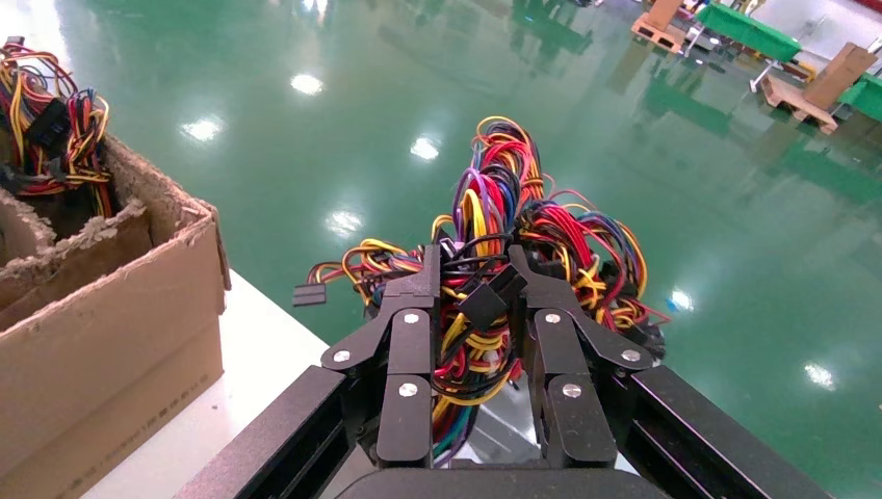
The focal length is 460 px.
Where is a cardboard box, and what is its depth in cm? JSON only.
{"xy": [114, 301], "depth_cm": 33.2}
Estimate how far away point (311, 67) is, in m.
2.456
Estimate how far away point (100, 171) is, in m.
0.409
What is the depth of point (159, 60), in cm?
207.6
